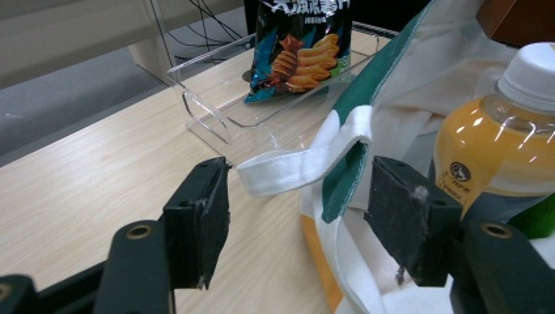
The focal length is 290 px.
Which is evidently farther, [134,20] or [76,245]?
[134,20]

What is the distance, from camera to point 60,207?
28.9 centimetres

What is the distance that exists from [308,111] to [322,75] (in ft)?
0.252

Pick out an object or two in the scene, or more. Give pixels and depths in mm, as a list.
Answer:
- orange drink bottle [500, 140]: 129 mm

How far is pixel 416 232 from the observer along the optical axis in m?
0.075

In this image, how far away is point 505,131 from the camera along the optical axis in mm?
128

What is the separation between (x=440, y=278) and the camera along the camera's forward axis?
74 millimetres

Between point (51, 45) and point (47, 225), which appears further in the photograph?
point (51, 45)

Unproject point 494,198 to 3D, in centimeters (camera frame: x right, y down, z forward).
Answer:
(10.7, 2.0, 14.0)

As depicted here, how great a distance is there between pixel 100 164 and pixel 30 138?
5.011ft

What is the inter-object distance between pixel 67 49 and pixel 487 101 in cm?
154.7

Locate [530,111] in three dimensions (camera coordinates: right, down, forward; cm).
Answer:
(10.9, -2.0, 12.1)

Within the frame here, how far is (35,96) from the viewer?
1.734 meters

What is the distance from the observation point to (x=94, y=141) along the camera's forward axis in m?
0.362

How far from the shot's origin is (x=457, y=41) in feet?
0.812

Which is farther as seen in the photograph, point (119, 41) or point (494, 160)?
point (119, 41)

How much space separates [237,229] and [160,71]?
1.700m

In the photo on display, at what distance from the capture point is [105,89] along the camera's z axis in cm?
174.9
